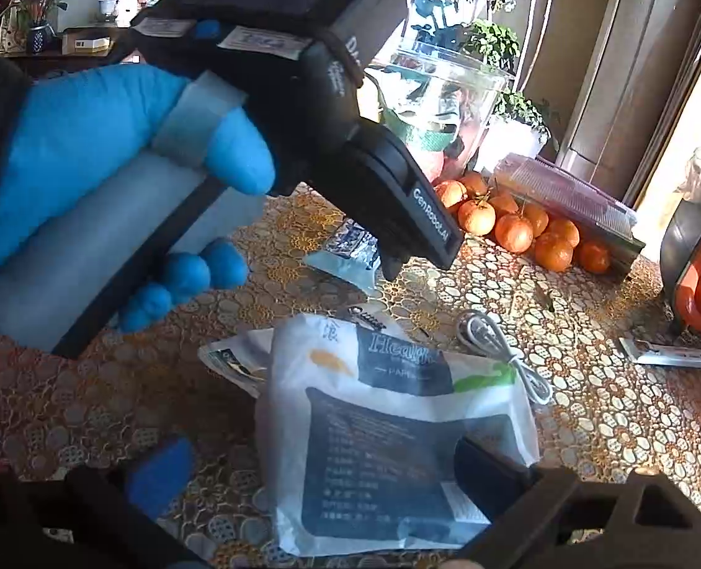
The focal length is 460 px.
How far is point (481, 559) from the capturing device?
57 millimetres

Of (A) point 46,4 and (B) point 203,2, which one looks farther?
(A) point 46,4

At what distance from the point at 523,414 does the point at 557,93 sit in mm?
1646

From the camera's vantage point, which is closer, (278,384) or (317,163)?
(278,384)

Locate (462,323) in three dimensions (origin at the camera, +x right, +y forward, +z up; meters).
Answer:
(0.072, 0.293, -0.025)

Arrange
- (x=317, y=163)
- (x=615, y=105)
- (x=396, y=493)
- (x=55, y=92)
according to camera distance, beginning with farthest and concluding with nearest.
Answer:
1. (x=615, y=105)
2. (x=317, y=163)
3. (x=396, y=493)
4. (x=55, y=92)

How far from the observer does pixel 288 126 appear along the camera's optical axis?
0.501 feet

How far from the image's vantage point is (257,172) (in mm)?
142

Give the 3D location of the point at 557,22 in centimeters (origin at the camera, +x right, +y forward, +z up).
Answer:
(73.6, 133.5, 94.9)

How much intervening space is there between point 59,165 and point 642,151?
1.57m

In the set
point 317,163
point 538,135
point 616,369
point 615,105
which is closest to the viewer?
point 317,163

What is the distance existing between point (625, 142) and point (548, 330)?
4.329ft

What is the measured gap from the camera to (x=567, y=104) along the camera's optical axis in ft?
4.84

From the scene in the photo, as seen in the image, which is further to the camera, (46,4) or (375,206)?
(46,4)

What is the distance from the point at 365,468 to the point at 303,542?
0.101 ft

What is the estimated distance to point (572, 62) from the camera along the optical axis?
1.40m

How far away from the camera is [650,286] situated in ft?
1.47

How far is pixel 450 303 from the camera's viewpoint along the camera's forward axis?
1.044ft

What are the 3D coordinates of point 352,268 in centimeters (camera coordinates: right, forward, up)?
(0.1, 30.2, 1.0)

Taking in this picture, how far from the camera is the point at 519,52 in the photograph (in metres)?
1.41

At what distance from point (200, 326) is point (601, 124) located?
5.021ft

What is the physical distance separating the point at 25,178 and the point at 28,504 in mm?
76

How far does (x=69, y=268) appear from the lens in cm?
11.0
